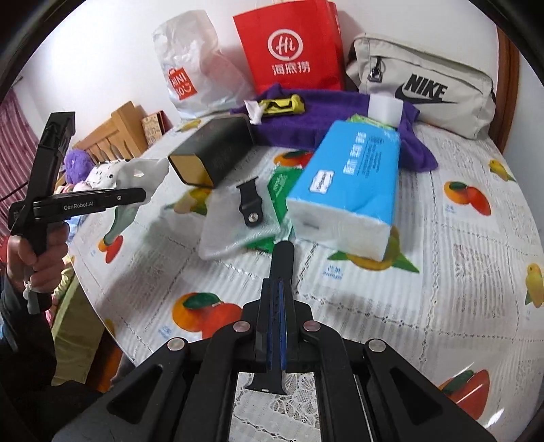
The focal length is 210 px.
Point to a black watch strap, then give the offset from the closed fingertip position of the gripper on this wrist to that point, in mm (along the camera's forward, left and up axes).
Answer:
(282,268), offset (54, -4, 4)

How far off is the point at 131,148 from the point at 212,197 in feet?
3.228

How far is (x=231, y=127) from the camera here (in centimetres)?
27.8

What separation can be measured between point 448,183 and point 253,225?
0.262 metres

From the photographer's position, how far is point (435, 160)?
8.79 inches

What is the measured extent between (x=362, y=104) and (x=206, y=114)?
1.382 ft

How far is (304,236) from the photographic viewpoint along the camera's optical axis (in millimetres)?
199

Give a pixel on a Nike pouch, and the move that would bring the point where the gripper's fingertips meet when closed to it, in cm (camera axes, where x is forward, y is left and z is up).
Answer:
(422, 88), offset (13.4, -28.5, 31.6)

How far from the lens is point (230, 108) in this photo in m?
0.488

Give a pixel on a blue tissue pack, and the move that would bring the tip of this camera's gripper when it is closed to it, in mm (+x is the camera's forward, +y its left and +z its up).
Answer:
(350, 183), offset (29, -58, 75)

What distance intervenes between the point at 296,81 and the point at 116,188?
17.69 inches

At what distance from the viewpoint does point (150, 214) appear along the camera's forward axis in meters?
0.288

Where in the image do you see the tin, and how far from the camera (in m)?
[214, 153], 0.260 m

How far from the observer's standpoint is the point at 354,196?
0.151 metres

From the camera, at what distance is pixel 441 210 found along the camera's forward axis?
18.8 centimetres

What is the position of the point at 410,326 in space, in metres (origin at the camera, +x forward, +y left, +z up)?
(0.131, -0.109, -0.078)

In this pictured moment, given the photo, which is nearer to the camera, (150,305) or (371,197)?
(371,197)

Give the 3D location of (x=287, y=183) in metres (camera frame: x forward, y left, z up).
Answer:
(0.252, -0.014, 0.058)

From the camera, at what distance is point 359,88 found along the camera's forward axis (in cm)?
35.8

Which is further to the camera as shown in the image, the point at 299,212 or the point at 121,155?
the point at 121,155
